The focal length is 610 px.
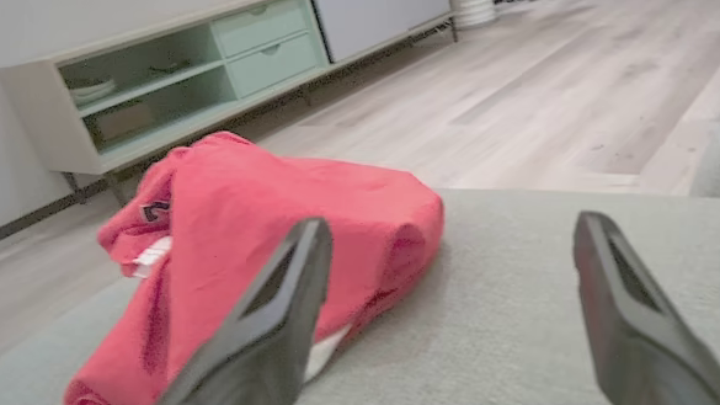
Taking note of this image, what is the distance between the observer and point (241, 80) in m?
2.233

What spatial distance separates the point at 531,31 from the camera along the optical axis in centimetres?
287.2

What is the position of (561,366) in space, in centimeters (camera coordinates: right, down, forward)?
(9.4, 7.6, 27.4)

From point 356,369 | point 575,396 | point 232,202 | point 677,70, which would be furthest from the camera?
point 677,70

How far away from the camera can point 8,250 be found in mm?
2004

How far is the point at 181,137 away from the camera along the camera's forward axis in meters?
2.104

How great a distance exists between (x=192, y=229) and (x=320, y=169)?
0.411 ft

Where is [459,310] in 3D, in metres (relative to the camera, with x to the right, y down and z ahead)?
(0.057, 0.061, 0.340)

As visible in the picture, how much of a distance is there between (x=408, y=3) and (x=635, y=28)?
102.0cm

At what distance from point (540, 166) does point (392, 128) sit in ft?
2.382

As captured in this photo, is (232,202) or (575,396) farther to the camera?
(232,202)

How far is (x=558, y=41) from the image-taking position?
8.305 ft

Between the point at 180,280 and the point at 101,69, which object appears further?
the point at 101,69

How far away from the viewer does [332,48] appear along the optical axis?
2474 mm

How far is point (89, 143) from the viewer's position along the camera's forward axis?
1.898m

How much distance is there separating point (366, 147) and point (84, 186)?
1.016 metres

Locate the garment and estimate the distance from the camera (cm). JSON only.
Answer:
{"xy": [245, 248], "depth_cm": 35.2}

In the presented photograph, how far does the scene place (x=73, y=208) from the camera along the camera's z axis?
7.287 feet
